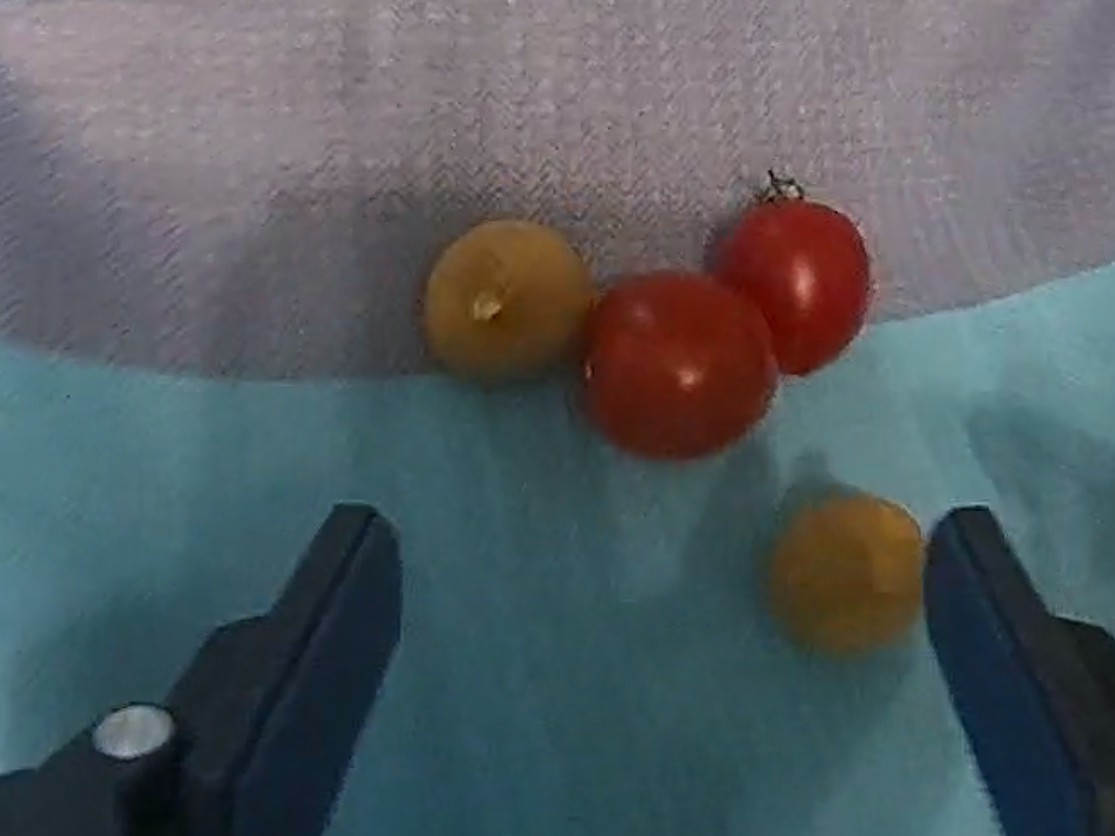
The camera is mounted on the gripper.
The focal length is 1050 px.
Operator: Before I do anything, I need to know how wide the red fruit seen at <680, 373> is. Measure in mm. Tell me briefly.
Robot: 30 millimetres or so.
